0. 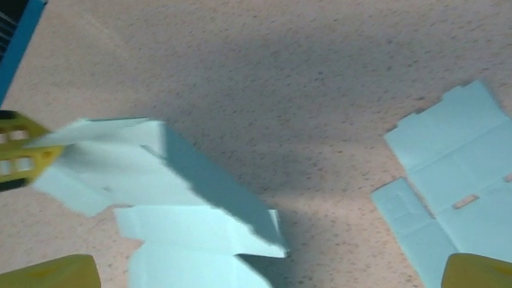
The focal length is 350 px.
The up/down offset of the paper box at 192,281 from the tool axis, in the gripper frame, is 0.179 metres down.
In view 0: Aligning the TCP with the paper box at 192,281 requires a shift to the left.
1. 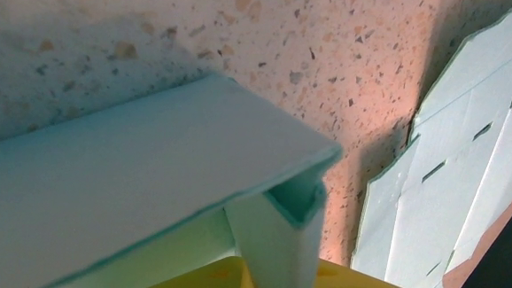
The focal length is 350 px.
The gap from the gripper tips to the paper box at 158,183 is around 0.059 metres.
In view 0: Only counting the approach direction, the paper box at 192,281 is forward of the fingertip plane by 0.157 metres.
